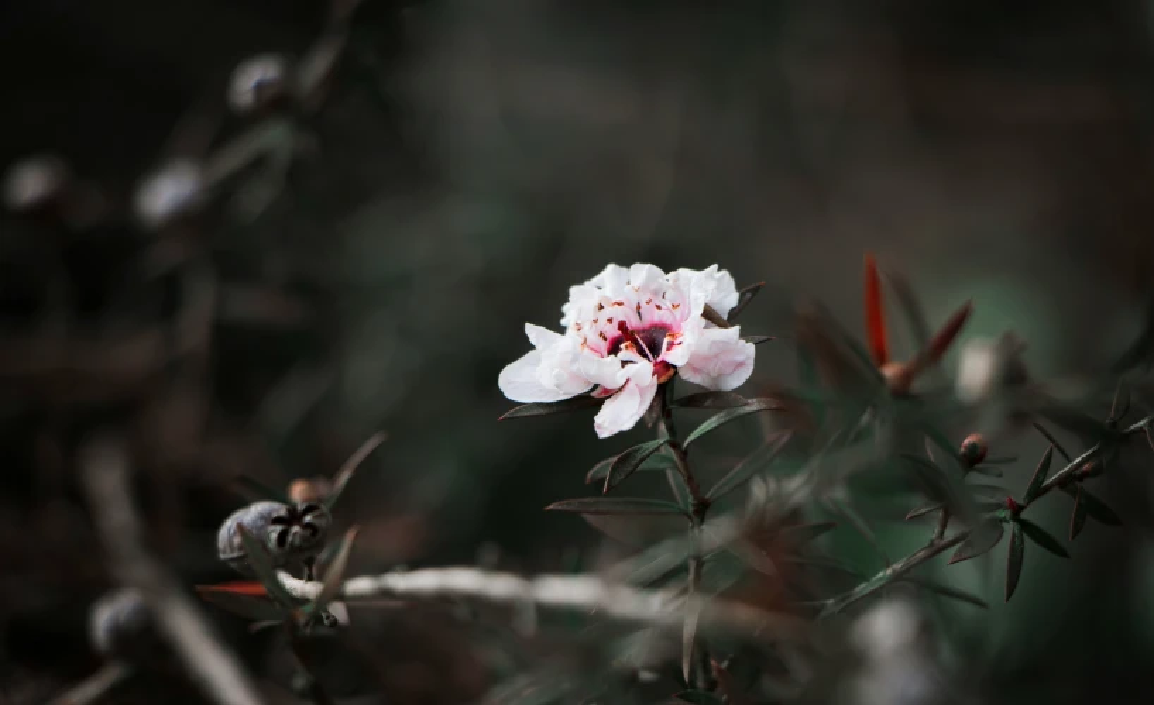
- longest extent of the white flower at (634, 343): 0.019 m.
- length of the leaf at (615, 506): 0.011 m.
